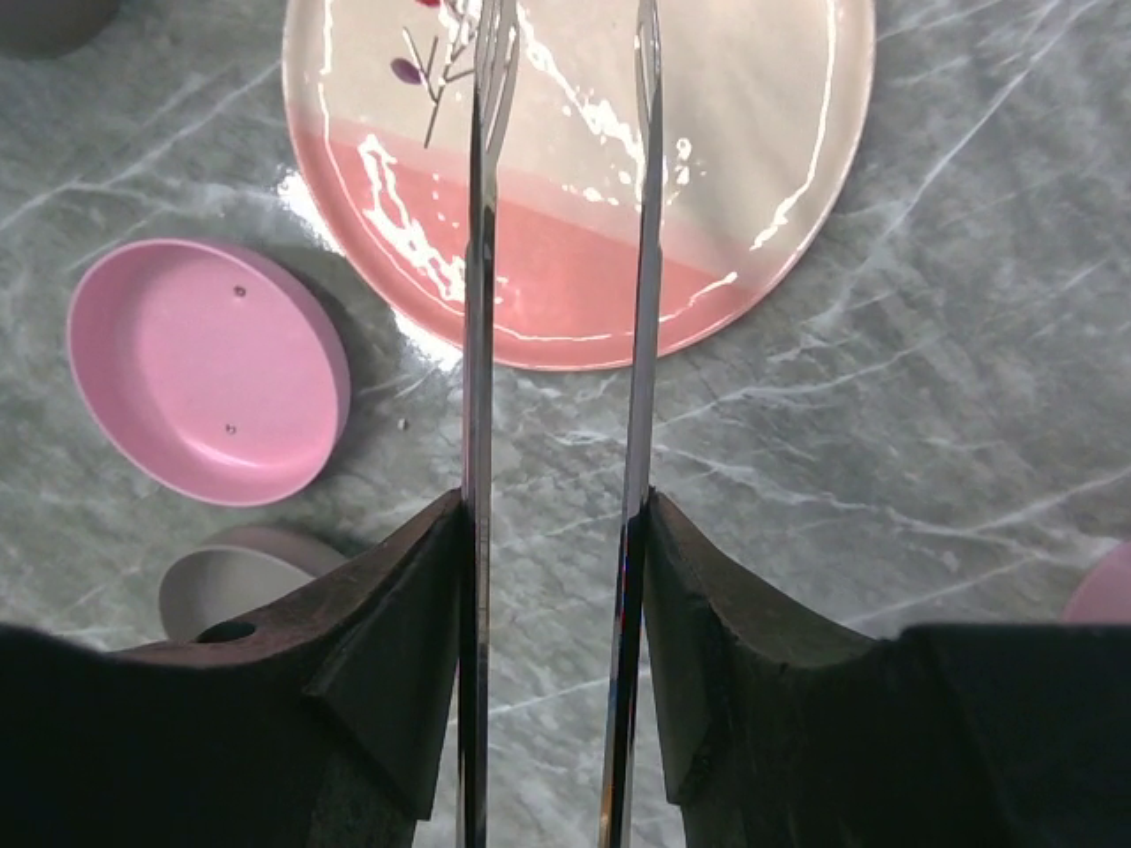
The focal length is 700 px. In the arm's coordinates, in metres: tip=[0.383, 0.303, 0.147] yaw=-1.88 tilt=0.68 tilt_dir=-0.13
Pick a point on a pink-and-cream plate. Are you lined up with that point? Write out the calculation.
Pink-and-cream plate: pixel (767, 78)
Where the gripper would land if lowered straight down: (618, 397)
Gap right in the image ≈ 0.052 m
Gap up in the image ≈ 0.115 m
Image right, in the arm's axes = (cos(yaw), sin(yaw)) = (cos(-1.88), sin(-1.88)) = (-0.304, -0.953)
Image up, in the arm's axes = (-sin(yaw), cos(yaw)) = (0.953, -0.304)
Move = gap right · image right + gap up · image up = 0.052 · (-0.304, -0.953) + 0.115 · (0.953, -0.304) = (0.094, -0.085) m
Target = tip + move = (0.383, 0.303) + (0.094, -0.085) = (0.477, 0.218) m
Distance to move = √(0.094² + (-0.085)²) = 0.127 m
Lined up (within 0.02 m)? 0.127 ≥ 0.02, so no
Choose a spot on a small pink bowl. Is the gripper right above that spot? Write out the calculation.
Small pink bowl: pixel (209, 366)
Where the gripper would land if lowered straight down: (618, 397)
Gap right in the image ≈ -0.173 m
Gap up in the image ≈ 0.011 m
Image right, in the arm's axes = (cos(yaw), sin(yaw)) = (cos(-1.88), sin(-1.88)) = (-0.304, -0.953)
Image up, in the arm's axes = (-sin(yaw), cos(yaw)) = (0.953, -0.304)
Move = gap right · image right + gap up · image up = -0.173 · (-0.304, -0.953) + 0.011 · (0.953, -0.304) = (0.063, 0.162) m
Target = tip + move = (0.383, 0.303) + (0.063, 0.162) = (0.446, 0.465) m
Distance to move = √(0.063² + 0.162²) = 0.174 m
Lined up (within 0.02 m)? 0.174 ≥ 0.02, so no
